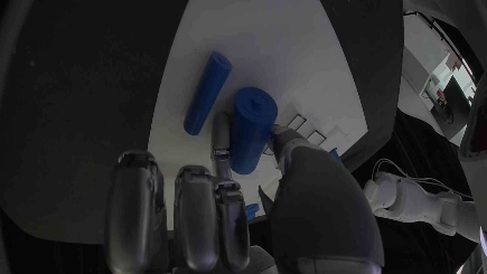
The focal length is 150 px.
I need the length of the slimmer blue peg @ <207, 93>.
5.1 cm.

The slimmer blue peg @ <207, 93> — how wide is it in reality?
1.4 cm.

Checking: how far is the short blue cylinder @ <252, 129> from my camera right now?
10.2 cm.

